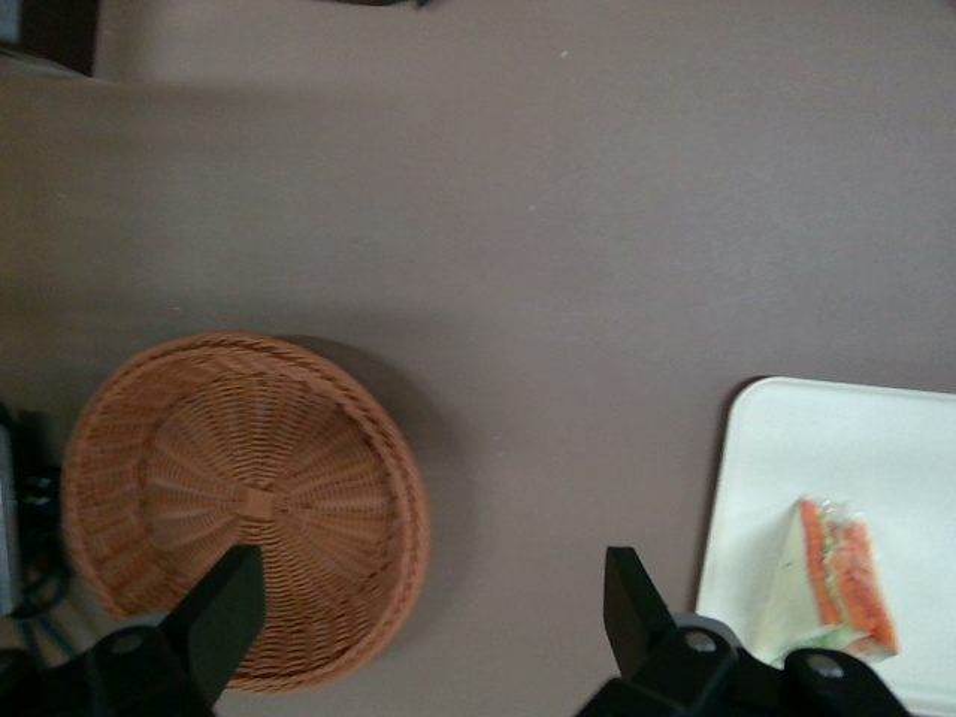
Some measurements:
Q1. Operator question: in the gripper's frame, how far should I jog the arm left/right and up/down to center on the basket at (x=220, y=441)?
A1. You'd move 0.202 metres left and 0.061 metres down.

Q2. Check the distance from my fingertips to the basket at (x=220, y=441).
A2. Close to 0.374 metres.

